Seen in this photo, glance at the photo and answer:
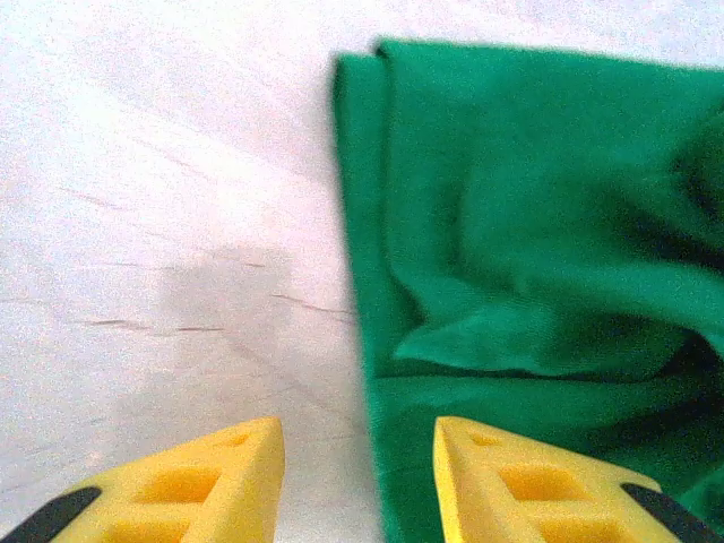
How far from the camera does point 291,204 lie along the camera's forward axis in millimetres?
113

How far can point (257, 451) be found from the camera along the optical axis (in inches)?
2.89

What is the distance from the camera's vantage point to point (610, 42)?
144 millimetres

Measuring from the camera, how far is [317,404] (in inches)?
4.44

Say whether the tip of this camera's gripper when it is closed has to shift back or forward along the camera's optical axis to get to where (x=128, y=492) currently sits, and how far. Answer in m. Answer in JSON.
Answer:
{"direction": "back", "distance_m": 0.030}

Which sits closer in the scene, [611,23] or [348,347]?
[348,347]

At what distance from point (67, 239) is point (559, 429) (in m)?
0.130

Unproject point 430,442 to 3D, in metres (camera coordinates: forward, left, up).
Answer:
(0.114, -0.019, -0.044)

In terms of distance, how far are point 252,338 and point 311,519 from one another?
0.158ft

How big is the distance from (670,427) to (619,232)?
0.056 metres

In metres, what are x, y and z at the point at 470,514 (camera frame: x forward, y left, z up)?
(0.069, -0.018, -0.038)

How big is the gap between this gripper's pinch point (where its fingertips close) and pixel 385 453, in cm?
2.3

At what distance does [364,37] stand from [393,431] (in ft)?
0.345

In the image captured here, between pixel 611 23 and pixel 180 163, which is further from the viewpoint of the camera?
pixel 611 23

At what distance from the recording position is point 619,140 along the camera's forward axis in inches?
4.78

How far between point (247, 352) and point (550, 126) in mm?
98

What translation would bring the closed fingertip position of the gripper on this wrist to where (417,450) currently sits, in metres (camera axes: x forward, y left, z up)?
(0.021, -0.015, -0.010)

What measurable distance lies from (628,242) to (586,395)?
0.043m

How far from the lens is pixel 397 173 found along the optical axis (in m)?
0.112

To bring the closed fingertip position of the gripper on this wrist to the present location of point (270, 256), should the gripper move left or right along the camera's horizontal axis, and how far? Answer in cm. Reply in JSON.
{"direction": "left", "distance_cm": 2.2}

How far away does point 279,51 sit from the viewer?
0.114 metres

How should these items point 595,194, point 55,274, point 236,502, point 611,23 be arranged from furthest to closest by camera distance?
point 611,23 → point 595,194 → point 55,274 → point 236,502

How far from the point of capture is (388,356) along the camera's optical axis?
0.370ft

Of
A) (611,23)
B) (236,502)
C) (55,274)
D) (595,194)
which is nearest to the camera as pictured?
(236,502)

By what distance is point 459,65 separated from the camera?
0.114m

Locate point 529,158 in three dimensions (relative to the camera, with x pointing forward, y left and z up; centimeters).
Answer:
(11.6, -4.6, 3.0)
